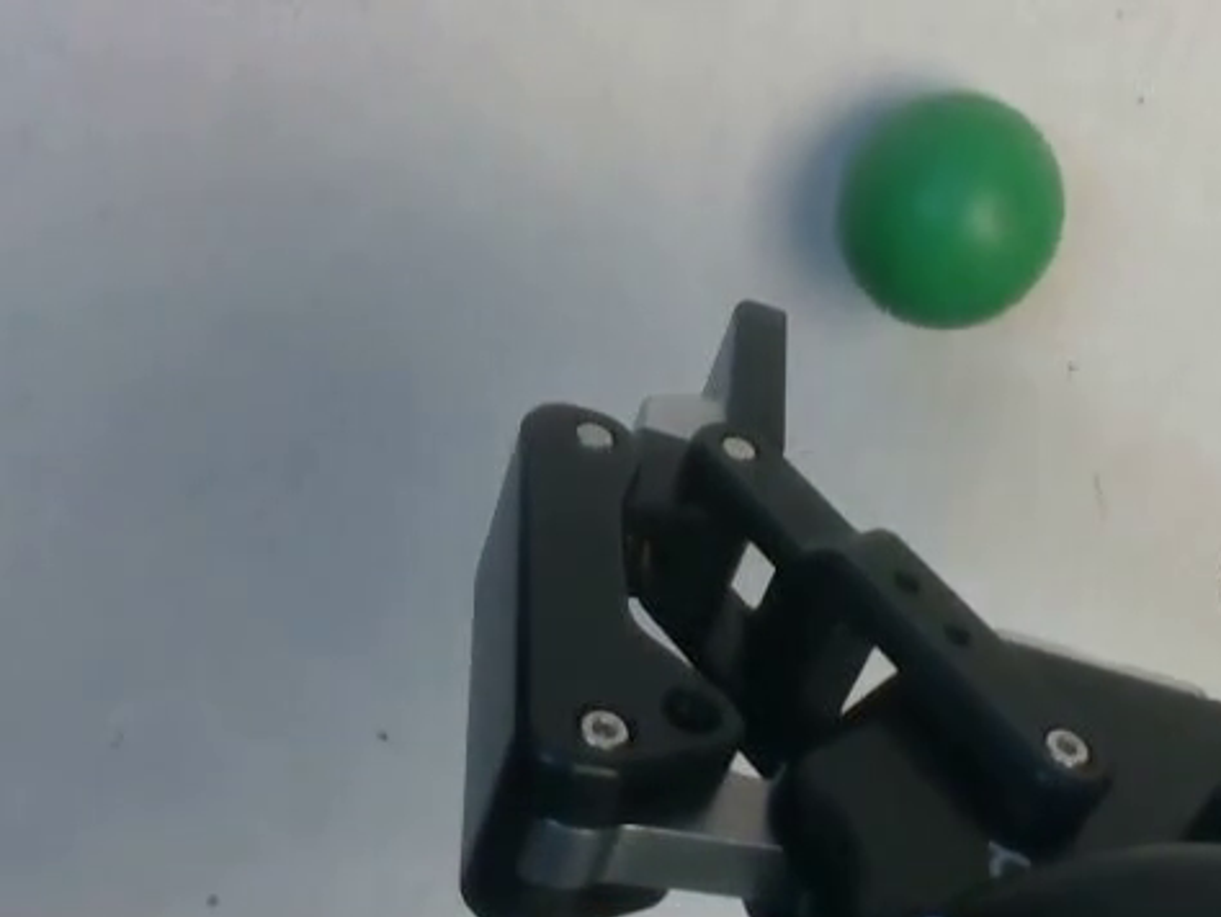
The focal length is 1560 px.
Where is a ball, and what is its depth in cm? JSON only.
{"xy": [954, 191], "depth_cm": 28.4}
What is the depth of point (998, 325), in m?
0.35
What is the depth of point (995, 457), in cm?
36.7
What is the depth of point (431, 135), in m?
0.32
